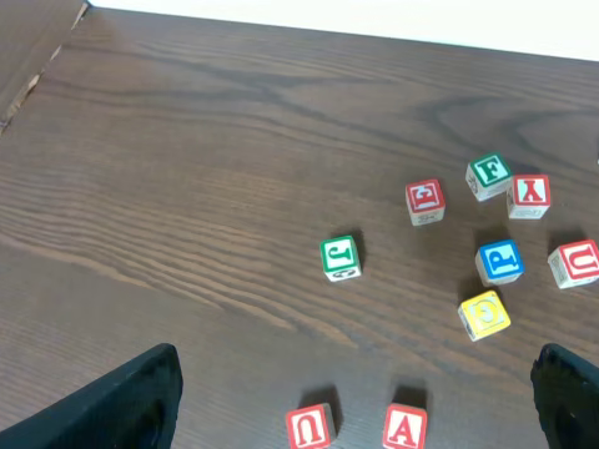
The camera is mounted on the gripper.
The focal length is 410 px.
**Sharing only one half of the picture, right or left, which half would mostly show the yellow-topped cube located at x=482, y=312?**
Right.

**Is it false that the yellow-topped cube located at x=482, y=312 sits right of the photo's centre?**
No.

